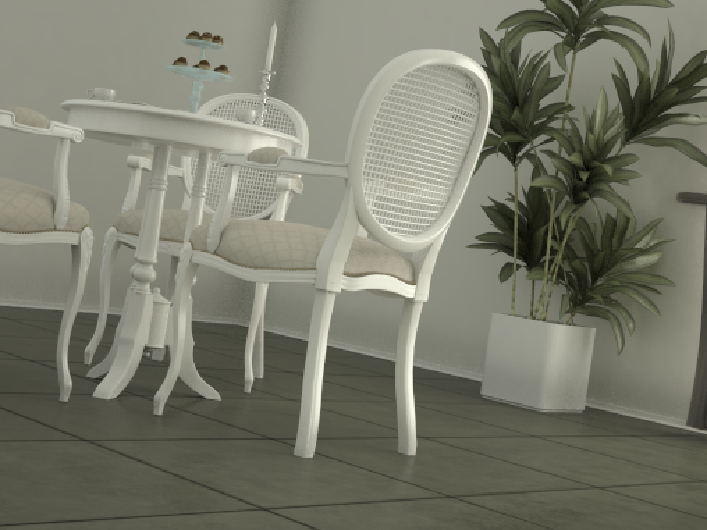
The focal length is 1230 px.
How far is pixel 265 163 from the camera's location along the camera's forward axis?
3139mm

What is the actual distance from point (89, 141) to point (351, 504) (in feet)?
13.2

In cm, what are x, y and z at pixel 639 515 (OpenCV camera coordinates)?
(68, 60, 297)

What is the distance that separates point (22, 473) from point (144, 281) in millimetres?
1285

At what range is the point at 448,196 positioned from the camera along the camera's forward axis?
10.9 ft

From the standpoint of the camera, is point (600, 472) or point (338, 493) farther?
point (600, 472)

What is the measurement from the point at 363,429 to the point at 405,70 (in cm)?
119

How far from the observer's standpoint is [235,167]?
10.7 ft

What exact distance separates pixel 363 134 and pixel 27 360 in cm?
165

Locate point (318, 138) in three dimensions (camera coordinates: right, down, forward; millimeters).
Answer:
(-197, -703, 6785)

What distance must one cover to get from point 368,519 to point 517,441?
1.55 metres

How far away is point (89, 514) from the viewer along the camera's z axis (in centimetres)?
217

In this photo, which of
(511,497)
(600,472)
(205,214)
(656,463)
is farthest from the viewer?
(205,214)

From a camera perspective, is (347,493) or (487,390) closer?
(347,493)

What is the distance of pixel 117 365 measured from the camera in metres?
3.60

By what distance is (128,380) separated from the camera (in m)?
3.61

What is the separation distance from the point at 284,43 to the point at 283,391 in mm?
3250

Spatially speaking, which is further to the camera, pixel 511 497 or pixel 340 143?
pixel 340 143

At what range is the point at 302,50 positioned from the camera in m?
6.94

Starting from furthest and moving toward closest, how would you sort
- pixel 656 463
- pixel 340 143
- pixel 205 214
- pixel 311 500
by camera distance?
pixel 340 143 → pixel 205 214 → pixel 656 463 → pixel 311 500

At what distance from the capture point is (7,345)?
4.40 meters

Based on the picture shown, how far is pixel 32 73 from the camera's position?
5.93m

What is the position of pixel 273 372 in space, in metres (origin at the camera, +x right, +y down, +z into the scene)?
(-0.31, 0.42, 4.87)
